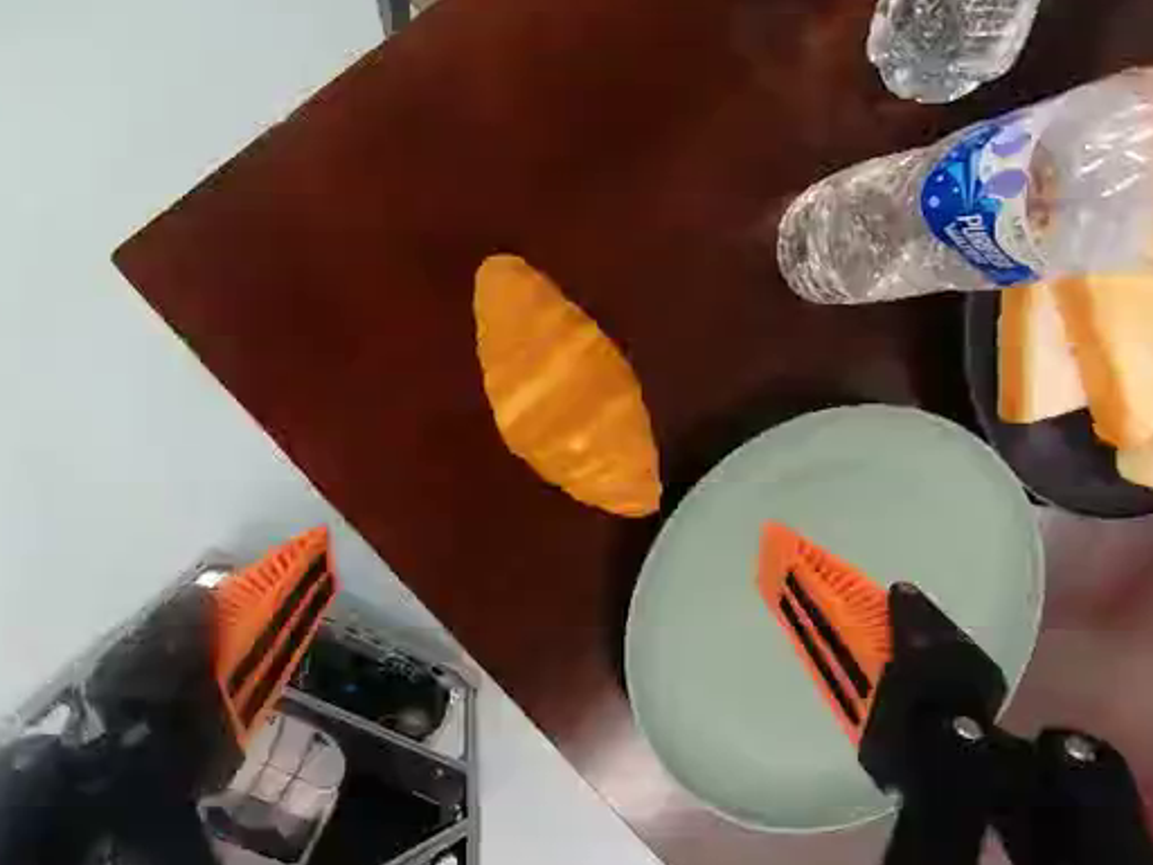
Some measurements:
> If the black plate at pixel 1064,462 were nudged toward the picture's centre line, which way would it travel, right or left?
left
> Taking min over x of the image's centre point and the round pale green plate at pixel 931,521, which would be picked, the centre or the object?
the centre
